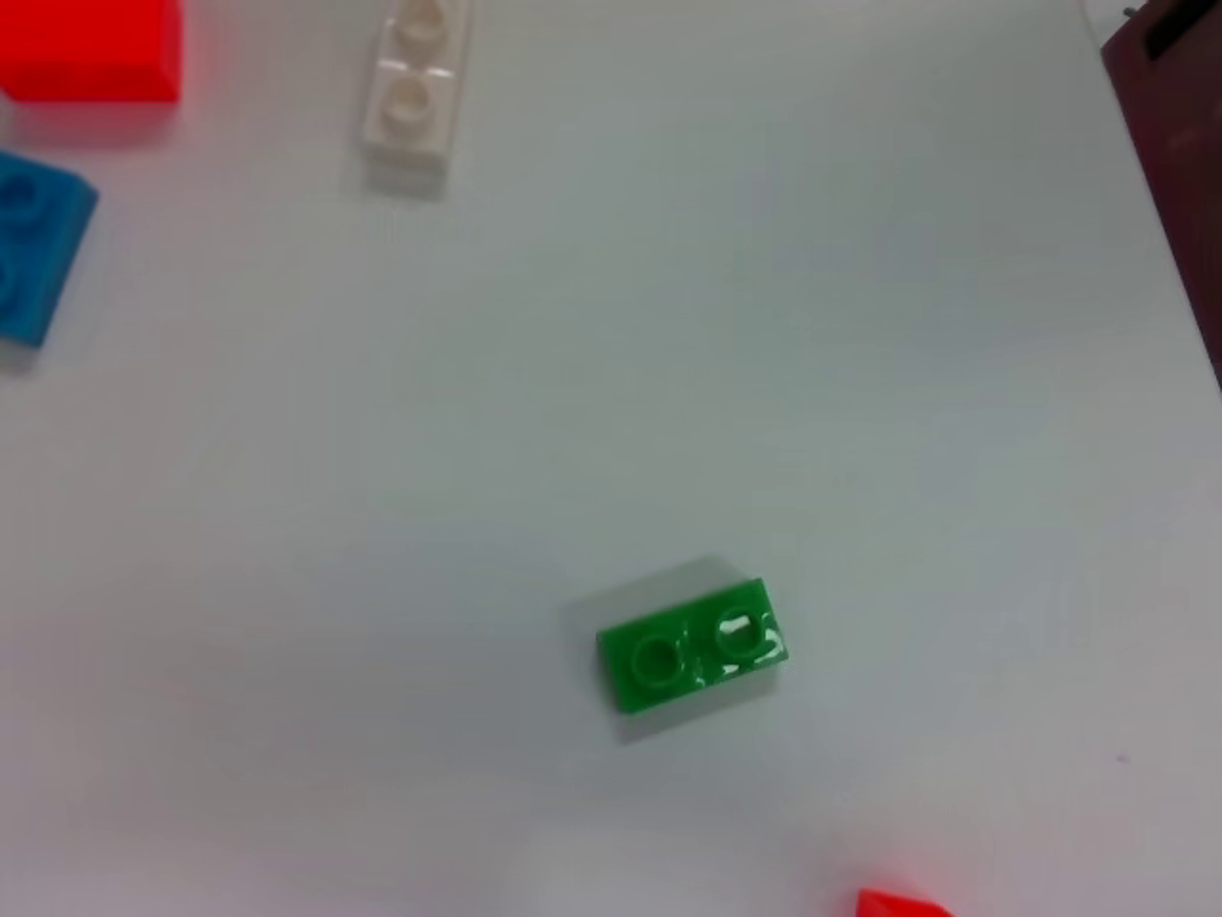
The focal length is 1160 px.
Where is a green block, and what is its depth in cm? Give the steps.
Location: (690, 652)
Edges: (603, 677), (774, 617)
Span in pixels = sqrt((774 - 603)^2 + (677 - 617)^2) = 181 px
Actual span: about 3.3 cm
Depth = focal length * actual span / span in pixels = 1160 * 3.3 / 181 = 21.1 cm
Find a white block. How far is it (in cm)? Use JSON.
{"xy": [415, 81], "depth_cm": 22.0}
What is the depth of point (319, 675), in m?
0.213
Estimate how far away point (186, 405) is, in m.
0.219
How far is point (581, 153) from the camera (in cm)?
23.1
